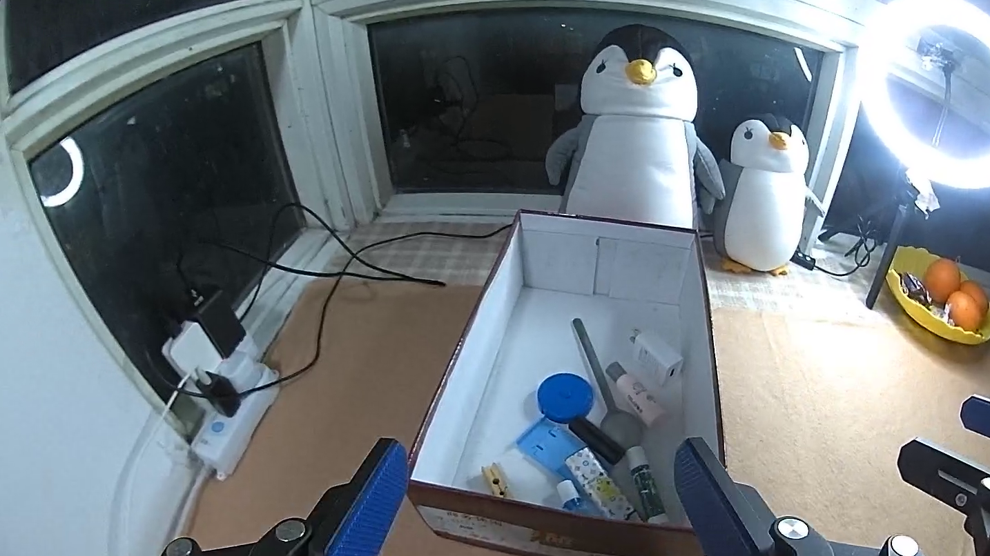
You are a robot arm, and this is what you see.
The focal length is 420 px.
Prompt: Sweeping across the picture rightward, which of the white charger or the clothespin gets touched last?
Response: the white charger

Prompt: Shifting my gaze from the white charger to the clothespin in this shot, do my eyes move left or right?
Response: left

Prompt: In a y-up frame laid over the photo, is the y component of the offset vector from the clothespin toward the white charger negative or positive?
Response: positive

